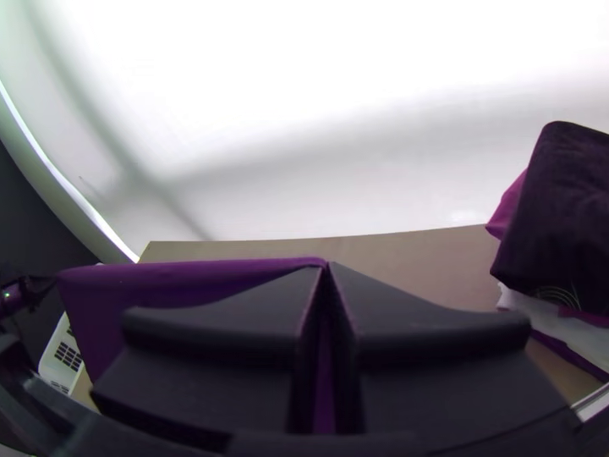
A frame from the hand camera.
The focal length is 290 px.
Determine whether point (528, 243) is positioned at a distance of less than 400 mm from the camera.

yes

Please report the distance between the lens and point (422, 88). Give it in mm.

~317 mm

Depth-wise, which is further back, point (427, 290) or point (334, 252)?

point (334, 252)

Based on this photo, what's the distance between point (195, 167) and point (422, 88), in mm?

~427 mm

Camera distance of point (480, 195), in mm?

~412 mm

Point (195, 167) is how far from the camera, in mm?

~532 mm

Point (480, 195) to point (528, 243), how far, in mm?

~290 mm

